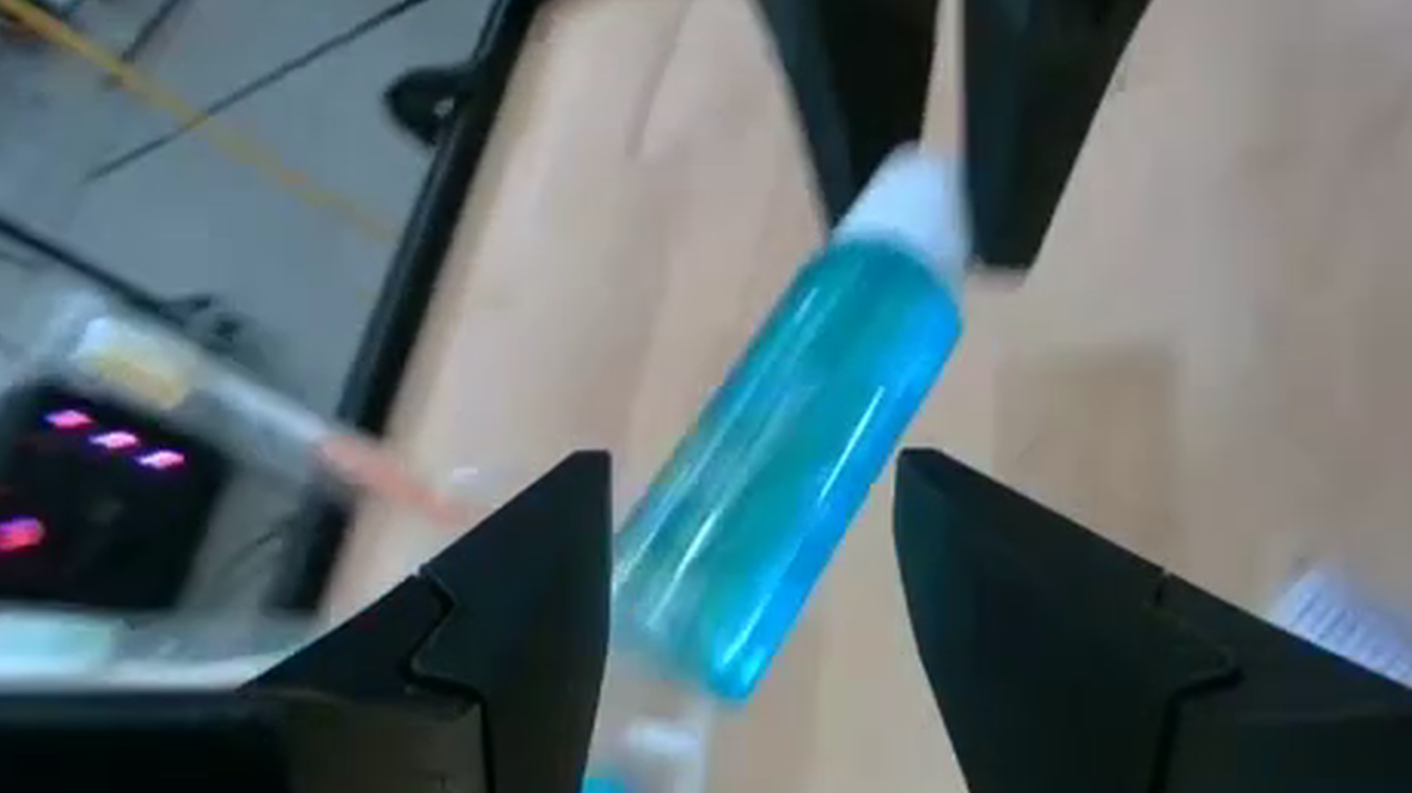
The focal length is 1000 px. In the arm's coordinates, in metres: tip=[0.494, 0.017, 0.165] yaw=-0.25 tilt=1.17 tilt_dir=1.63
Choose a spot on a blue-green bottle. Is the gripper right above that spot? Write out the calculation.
Blue-green bottle: pixel (733, 528)
Going straight down, the gripper lands at: (821, 541)
Error right in the picture ≈ -0.008 m
Error up in the picture ≈ 0.002 m
Picture right, in the arm's axes = (cos(yaw), sin(yaw)) = (cos(-0.25), sin(-0.25)) = (0.969, -0.247)
Picture up, in the arm's axes = (-sin(yaw), cos(yaw)) = (0.247, 0.969)
Move = error right × picture right + error up × picture up = -0.008 × (0.969, -0.247) + 0.002 × (0.247, 0.969) = (-0.007, 0.004) m
Goal = tip + move = (0.494, 0.017) + (-0.007, 0.004) = (0.487, 0.021) m
Length of the move = √((-0.007)² + 0.004²) = 0.008 m
Lined up (within 0.02 m)? 0.008 < 0.02, so yes
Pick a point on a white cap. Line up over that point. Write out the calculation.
White cap: pixel (905, 212)
Going straight down, the gripper lands at: (821, 541)
Error right in the picture ≈ 0.018 m
Error up in the picture ≈ 0.052 m
Picture right, in the arm's axes = (cos(yaw), sin(yaw)) = (cos(-0.25), sin(-0.25)) = (0.969, -0.247)
Picture up, in the arm's axes = (-sin(yaw), cos(yaw)) = (0.247, 0.969)
Move = error right × picture right + error up × picture up = 0.018 × (0.969, -0.247) + 0.052 × (0.247, 0.969) = (0.030, 0.046) m
Goal = tip + move = (0.494, 0.017) + (0.030, 0.046) = (0.524, 0.063) m
Length of the move = √(0.030² + 0.046²) = 0.055 m
Lined up before moving (within 0.02 m)? 0.055 ≥ 0.02, so no
